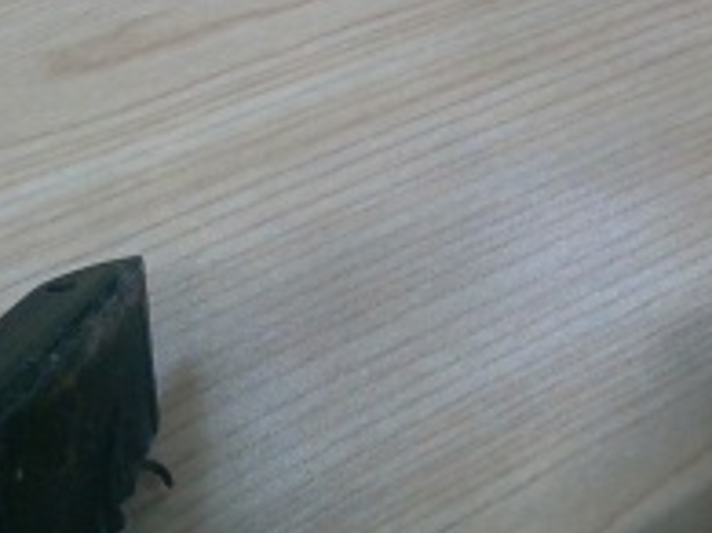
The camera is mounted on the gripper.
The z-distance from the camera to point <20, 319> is 7.8 cm.
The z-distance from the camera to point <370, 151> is 12.7 cm.
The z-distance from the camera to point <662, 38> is 13.6 cm.
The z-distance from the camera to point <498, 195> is 12.2 cm.
